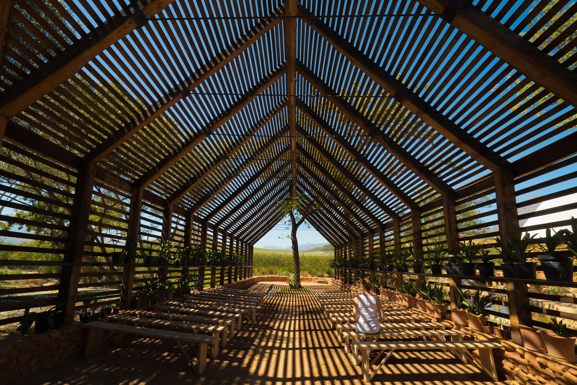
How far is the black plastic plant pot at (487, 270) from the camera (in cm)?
432.4
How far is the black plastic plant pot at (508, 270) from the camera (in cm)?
380.5
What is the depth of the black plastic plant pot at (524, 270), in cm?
355.5
